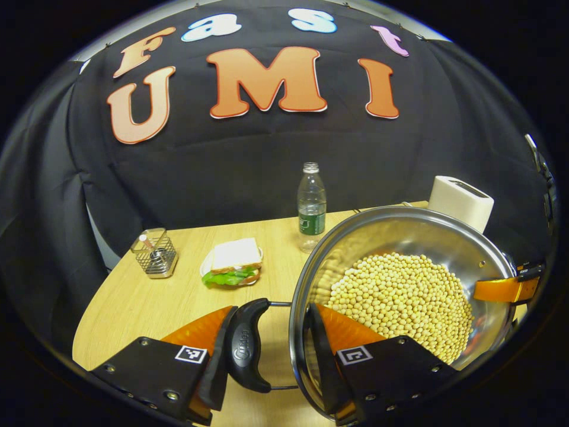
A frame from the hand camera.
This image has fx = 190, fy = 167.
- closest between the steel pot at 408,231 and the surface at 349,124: steel pot at 408,231
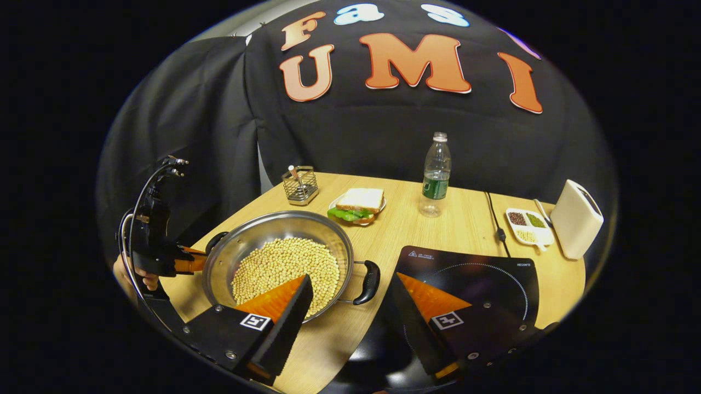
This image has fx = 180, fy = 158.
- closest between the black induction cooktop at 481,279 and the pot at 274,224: black induction cooktop
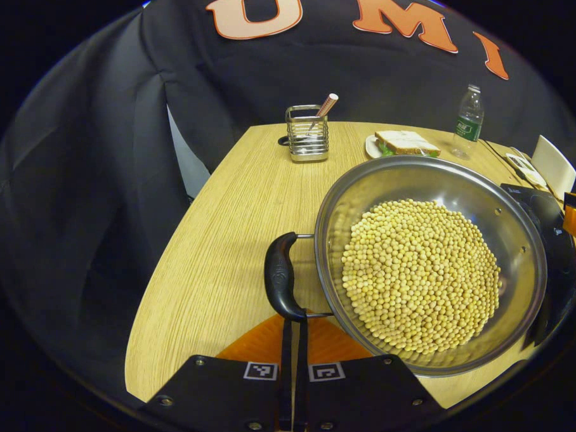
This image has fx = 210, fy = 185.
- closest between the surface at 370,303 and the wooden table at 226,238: surface at 370,303
